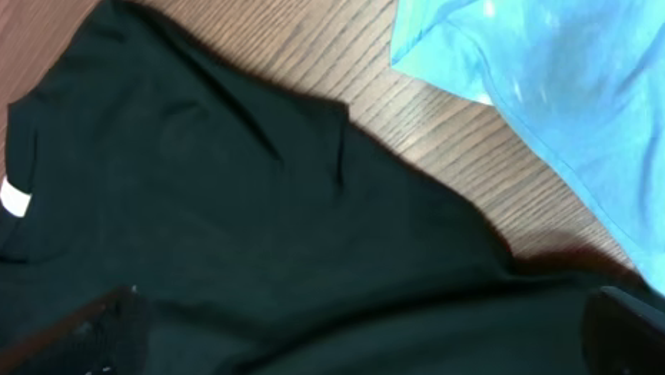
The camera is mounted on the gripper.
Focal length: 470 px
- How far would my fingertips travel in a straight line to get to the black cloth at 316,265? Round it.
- 30 cm
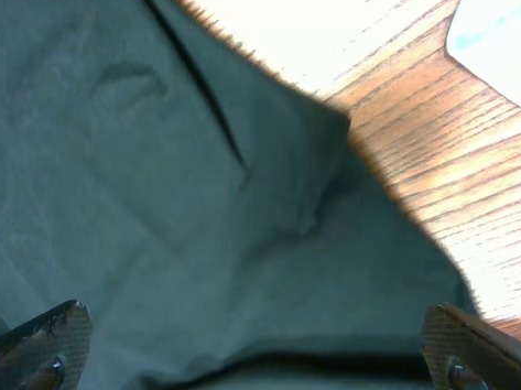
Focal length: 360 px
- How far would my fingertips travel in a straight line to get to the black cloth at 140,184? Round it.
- 18 cm
